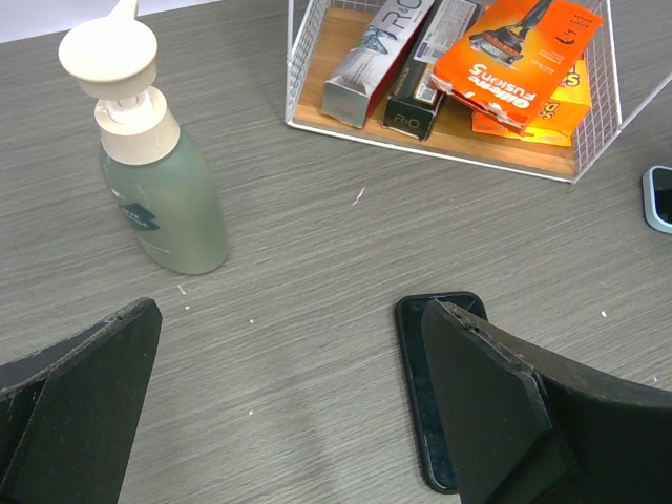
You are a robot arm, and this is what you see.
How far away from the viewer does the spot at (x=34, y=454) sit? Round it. Around 7 cm.
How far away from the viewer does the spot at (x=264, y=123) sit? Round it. Around 47 cm.
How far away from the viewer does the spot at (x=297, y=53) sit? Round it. Around 42 cm.
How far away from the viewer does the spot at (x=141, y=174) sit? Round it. Around 27 cm.
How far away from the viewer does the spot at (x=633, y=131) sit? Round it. Around 52 cm.
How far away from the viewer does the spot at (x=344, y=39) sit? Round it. Around 53 cm.
